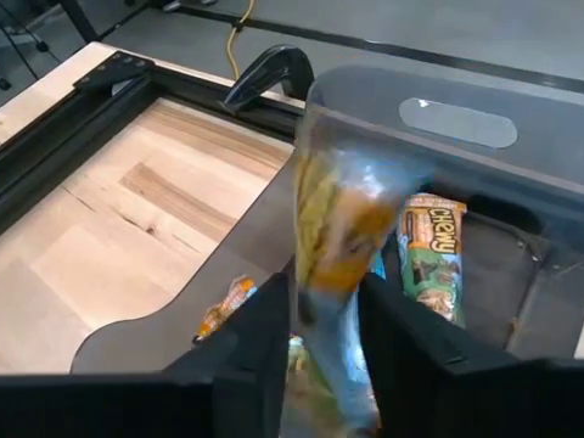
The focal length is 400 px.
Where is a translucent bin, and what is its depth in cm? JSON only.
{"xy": [571, 145], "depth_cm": 16.4}
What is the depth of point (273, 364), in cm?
6.9
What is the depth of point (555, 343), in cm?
18.1
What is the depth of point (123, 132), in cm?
35.5
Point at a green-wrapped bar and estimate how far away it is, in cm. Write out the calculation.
Pixel: (433, 263)
Endpoints: (400, 254), (459, 258)
Span in the image = √((459 − 400)² + (258 − 254)²) = 59 px
Actual span ≈ 2.7 cm
Depth = focal length × actual span / span in the image = 400 × 2.7 / 59 = 18.3 cm
